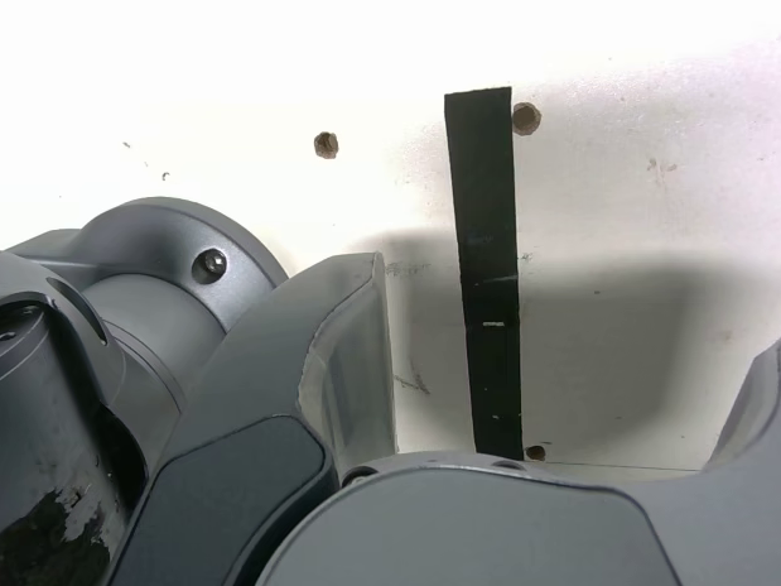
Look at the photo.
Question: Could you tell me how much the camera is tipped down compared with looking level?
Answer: 61 deg.

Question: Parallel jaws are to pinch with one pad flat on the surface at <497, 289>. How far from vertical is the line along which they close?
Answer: 0 deg.

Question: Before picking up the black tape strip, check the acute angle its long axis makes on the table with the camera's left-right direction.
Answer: 81 deg.

